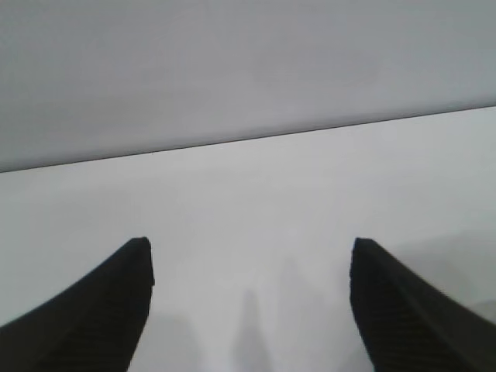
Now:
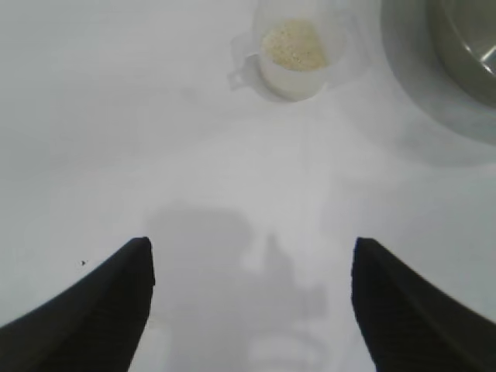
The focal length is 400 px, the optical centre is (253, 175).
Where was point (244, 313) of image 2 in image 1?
out of view
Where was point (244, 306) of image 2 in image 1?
out of view
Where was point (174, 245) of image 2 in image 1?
out of view
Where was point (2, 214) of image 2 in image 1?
out of view
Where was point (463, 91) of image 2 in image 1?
out of view
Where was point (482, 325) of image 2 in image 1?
on the gripper
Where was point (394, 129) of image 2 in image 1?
out of view
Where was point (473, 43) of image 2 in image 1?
out of view
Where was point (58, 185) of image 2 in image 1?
out of view
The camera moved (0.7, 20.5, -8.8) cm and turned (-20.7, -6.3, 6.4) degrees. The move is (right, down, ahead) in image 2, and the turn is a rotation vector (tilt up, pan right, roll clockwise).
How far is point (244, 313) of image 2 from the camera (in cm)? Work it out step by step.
In image 1: out of view, so can't triangulate
Depth by eye: about 32.3 cm
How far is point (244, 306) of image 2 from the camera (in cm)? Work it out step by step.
In image 1: out of view, so can't triangulate
Depth by eye: about 32.3 cm
